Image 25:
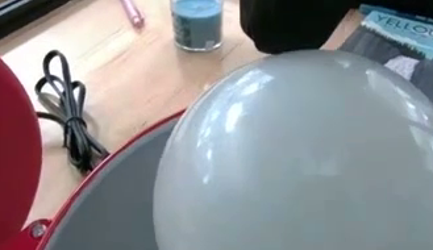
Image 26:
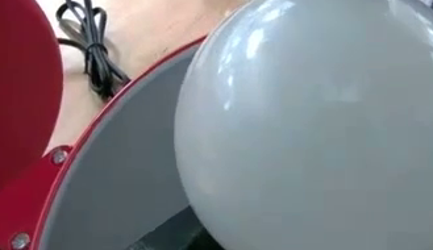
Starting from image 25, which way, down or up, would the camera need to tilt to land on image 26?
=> down
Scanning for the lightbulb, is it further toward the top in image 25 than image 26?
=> no
